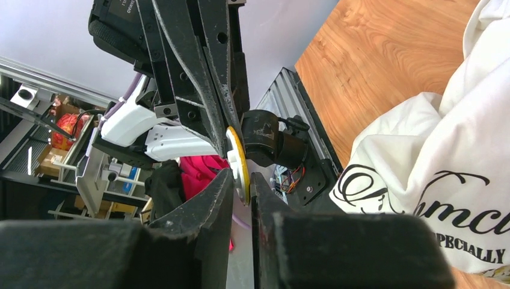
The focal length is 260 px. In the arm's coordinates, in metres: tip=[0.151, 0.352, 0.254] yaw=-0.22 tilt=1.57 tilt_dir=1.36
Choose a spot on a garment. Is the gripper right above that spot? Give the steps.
Garment: pixel (427, 171)
Spot straight below the gripper: (462, 244)
Gap right in the picture ≈ 0.055 m (as if seen from straight overhead; perspective puts the point's pixel left of the landing spot)
Gap up in the picture ≈ 0.003 m
Picture right, in the arm's axes = (cos(yaw), sin(yaw)) = (cos(-0.22), sin(-0.22)) = (0.976, -0.218)
Picture up, in the arm's axes = (-sin(yaw), cos(yaw)) = (0.218, 0.976)
Move = gap right · picture right + gap up · picture up = 0.055 · (0.976, -0.218) + 0.003 · (0.218, 0.976) = (0.054, -0.009) m
Target = tip + move = (0.151, 0.352) + (0.054, -0.009) = (0.205, 0.343) m
Length of the move = √(0.054² + (-0.009)²) = 0.055 m
Lined up (within 0.02 m)? 0.055 ≥ 0.02, so no
